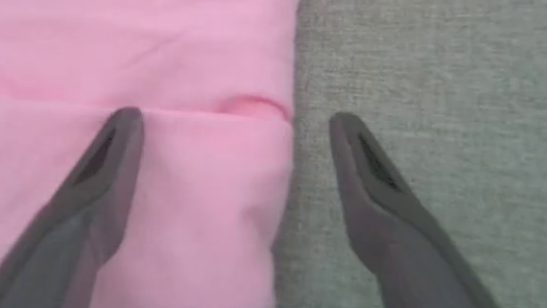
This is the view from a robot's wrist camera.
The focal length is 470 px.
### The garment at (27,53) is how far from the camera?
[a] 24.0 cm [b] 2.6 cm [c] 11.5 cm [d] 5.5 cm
c

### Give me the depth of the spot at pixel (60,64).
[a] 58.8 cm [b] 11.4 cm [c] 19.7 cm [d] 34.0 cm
b

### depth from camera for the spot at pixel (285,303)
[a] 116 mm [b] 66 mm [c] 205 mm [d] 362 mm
a

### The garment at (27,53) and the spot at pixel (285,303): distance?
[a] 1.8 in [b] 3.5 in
b

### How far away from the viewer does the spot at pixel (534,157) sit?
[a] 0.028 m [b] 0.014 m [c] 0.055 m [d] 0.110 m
d

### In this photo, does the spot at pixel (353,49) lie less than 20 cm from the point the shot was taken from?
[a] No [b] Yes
b

